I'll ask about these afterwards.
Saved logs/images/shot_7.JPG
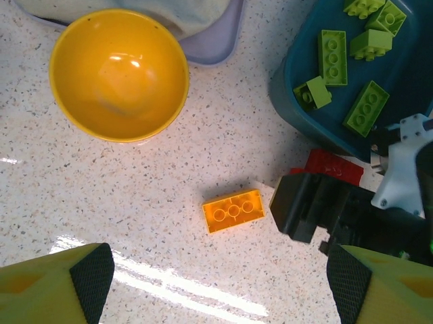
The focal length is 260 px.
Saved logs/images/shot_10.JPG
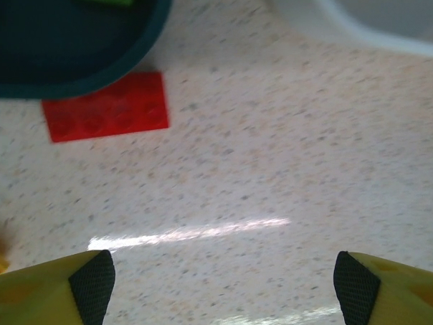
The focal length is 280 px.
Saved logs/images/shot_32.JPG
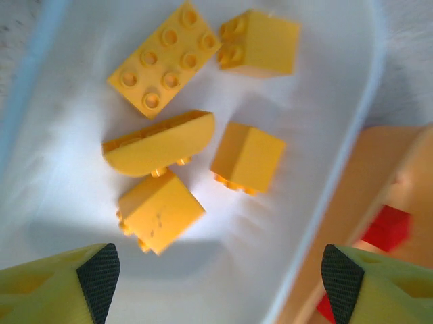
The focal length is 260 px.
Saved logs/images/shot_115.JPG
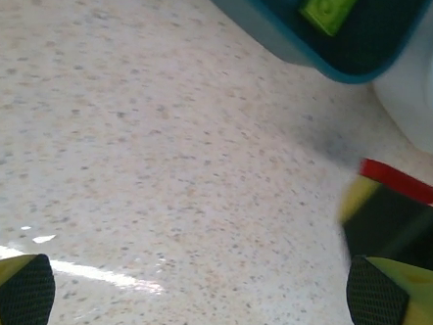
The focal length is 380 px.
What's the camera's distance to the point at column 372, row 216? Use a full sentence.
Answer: Relative to the camera, the point at column 372, row 216 sits at a depth of 23.7 centimeters.
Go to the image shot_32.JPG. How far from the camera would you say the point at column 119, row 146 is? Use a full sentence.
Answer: From the look of it, the point at column 119, row 146 is 13.9 centimeters from the camera.
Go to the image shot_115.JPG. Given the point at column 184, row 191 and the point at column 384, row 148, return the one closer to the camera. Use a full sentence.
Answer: When the point at column 184, row 191 and the point at column 384, row 148 are compared by distance to the camera, the closer is the point at column 184, row 191.
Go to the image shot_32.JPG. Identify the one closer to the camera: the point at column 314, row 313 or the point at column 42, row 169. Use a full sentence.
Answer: Comparing the point at column 314, row 313 with the point at column 42, row 169, the nearer to the camera is the point at column 42, row 169.
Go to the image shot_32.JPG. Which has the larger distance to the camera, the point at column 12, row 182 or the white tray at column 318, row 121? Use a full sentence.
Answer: Comparing the white tray at column 318, row 121 and the point at column 12, row 182, the more distant object is the white tray at column 318, row 121.
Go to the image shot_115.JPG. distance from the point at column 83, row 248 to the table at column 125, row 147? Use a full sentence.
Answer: Between the point at column 83, row 248 and the table at column 125, row 147, the distance is 7.2 centimeters.
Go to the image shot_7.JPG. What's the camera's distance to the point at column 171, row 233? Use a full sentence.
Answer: The point at column 171, row 233 lies at roughly 28.5 centimeters from the camera.
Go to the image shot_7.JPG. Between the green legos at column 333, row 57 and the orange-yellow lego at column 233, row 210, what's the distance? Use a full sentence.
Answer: The segment joining the green legos at column 333, row 57 and the orange-yellow lego at column 233, row 210 has a length of 21.6 centimeters.
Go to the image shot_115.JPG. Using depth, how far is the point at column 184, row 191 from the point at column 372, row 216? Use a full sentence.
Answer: The straight-line distance between the point at column 184, row 191 and the point at column 372, row 216 is 12.3 centimeters.
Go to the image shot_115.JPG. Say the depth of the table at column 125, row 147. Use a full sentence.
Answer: Measured from the camera, the table at column 125, row 147 is 24.4 centimeters away.
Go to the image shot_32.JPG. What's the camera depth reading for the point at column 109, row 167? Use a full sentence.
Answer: The distance from the camera to the point at column 109, row 167 comes out to 16.4 centimeters.
